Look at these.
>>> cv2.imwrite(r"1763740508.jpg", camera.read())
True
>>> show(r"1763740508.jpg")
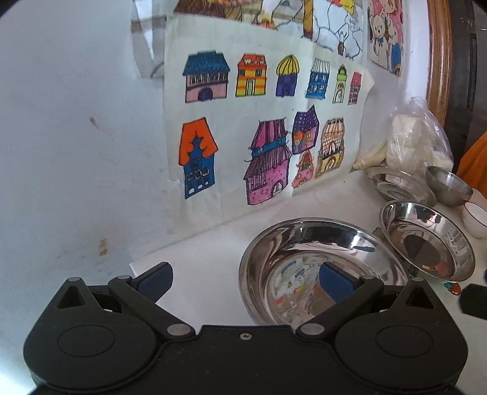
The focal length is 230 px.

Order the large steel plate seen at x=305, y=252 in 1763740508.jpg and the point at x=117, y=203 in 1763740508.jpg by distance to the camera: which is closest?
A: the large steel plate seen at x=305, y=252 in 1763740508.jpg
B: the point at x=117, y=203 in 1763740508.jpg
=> B
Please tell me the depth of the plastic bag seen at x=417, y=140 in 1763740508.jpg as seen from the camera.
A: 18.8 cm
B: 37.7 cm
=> B
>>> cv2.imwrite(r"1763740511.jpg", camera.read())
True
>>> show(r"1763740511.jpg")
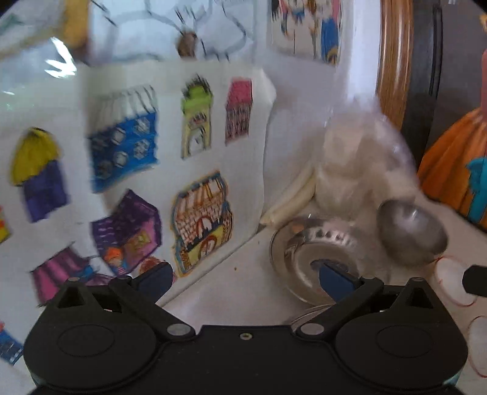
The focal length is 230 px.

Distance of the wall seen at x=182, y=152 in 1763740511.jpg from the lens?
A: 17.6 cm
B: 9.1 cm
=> A
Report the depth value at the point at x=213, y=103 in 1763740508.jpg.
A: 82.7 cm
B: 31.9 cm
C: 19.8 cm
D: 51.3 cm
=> C
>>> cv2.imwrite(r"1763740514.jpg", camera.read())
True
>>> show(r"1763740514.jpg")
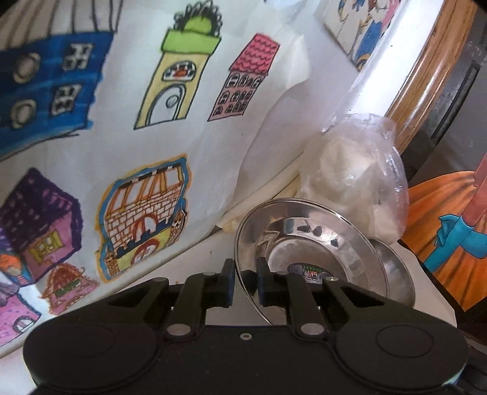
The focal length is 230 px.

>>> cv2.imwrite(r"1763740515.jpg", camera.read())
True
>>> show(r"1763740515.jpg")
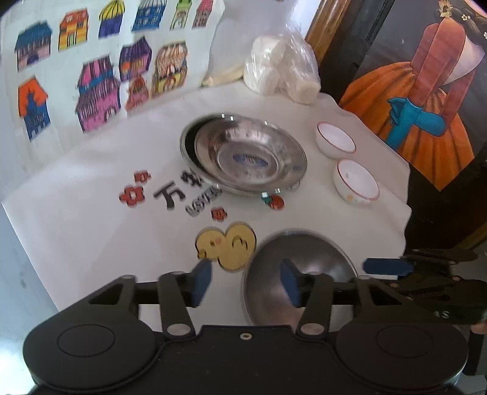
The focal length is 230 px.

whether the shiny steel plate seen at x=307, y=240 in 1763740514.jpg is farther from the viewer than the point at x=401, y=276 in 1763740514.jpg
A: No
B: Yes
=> A
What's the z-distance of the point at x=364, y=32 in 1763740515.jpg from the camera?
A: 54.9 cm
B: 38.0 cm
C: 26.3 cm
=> A
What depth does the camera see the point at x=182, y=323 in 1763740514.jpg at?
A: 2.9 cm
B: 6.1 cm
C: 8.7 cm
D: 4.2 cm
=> B
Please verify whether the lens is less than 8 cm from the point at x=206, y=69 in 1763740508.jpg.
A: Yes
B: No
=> B
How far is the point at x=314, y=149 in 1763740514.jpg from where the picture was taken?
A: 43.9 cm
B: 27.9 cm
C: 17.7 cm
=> B
